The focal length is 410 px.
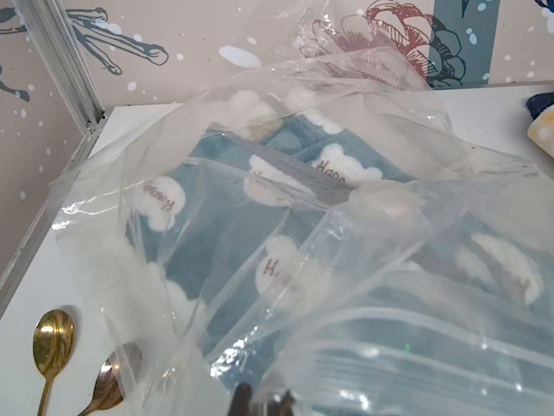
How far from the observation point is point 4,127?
511 millimetres

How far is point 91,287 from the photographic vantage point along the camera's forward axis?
17.19 inches

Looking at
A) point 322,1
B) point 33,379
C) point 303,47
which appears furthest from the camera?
point 303,47

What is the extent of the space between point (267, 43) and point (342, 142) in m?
0.244

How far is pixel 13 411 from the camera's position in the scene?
1.199ft

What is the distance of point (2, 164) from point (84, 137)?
0.580ft

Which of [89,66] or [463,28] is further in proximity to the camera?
[89,66]

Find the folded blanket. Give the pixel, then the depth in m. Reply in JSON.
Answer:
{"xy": [241, 164], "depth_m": 0.411}

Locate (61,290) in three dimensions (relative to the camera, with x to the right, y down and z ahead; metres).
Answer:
(-0.233, 0.081, 0.438)

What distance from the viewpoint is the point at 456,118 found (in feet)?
1.782

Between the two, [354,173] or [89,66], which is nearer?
[354,173]

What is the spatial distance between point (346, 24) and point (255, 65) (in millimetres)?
147

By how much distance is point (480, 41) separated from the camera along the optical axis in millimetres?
580

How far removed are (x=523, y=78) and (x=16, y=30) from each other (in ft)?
2.391

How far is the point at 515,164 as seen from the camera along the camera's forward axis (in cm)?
47.9

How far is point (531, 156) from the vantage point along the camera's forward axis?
488 mm

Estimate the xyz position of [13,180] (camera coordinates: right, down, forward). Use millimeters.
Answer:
(-355, -36, 529)

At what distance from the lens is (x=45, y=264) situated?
46.3cm
